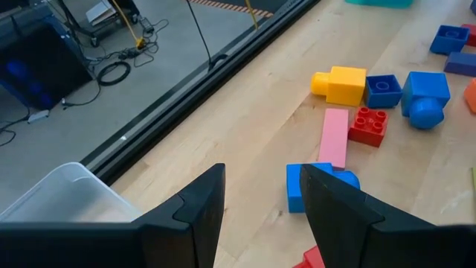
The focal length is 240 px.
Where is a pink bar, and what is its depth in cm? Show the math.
Position in the image: (332, 150)
Opposite edges: (321, 137), (346, 140)
Size in pixels = √((346 − 321)² + (140 − 137)²) = 25 px
Physical size ≈ 2.4 cm
Distance = focal length × physical size / size in pixels = 240 × 2.4 / 25 = 23.0 cm
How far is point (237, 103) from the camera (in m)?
0.314
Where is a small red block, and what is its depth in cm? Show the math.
Position in the image: (367, 129)
Opposite edges: (363, 143), (373, 109)
Size in pixels = √((373 − 363)² + (143 − 109)²) = 35 px
Physical size ≈ 3.7 cm
Distance = focal length × physical size / size in pixels = 240 × 3.7 / 35 = 25.4 cm
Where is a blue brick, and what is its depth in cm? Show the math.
Position in the image: (460, 64)
Opposite edges: (459, 74), (462, 52)
Size in pixels = √((462 − 459)² + (74 − 52)²) = 22 px
Physical size ≈ 2.7 cm
Distance = focal length × physical size / size in pixels = 240 × 2.7 / 22 = 29.5 cm
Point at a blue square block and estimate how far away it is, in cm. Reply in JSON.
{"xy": [382, 95], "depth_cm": 25.6}
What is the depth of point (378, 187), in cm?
21.5
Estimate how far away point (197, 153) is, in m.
0.272
